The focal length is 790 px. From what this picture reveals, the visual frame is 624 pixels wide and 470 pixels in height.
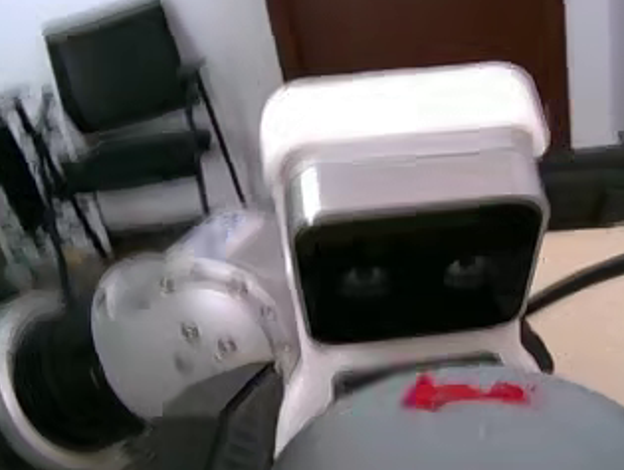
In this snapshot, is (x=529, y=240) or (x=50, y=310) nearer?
(x=529, y=240)

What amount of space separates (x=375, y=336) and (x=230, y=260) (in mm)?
108

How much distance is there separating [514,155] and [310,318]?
4.5cm

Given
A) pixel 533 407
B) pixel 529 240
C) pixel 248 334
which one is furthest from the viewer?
pixel 248 334

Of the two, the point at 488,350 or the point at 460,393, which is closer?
the point at 460,393

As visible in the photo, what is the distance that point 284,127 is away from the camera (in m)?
0.127

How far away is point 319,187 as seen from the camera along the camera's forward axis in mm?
120

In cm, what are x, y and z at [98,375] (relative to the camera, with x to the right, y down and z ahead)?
(-6.8, 4.5, 25.6)

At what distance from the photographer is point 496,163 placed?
0.121 meters

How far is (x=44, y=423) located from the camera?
0.885 ft

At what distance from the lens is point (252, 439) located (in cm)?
8.3

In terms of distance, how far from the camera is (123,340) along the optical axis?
0.250m

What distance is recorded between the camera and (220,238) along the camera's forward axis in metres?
0.255

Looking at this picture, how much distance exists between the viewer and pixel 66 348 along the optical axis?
0.855ft

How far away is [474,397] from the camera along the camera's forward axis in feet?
0.290

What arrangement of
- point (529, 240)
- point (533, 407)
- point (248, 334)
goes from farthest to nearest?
point (248, 334) → point (529, 240) → point (533, 407)

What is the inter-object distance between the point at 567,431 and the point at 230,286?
0.553 feet

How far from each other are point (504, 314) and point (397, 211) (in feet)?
0.123

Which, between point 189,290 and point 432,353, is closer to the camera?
point 432,353

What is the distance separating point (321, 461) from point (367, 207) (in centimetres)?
4.5

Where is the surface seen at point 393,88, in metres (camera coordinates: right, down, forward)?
(0.013, -0.024, 0.129)

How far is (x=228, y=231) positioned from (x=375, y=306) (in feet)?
0.416

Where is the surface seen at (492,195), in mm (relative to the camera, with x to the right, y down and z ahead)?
(27, -6, 118)
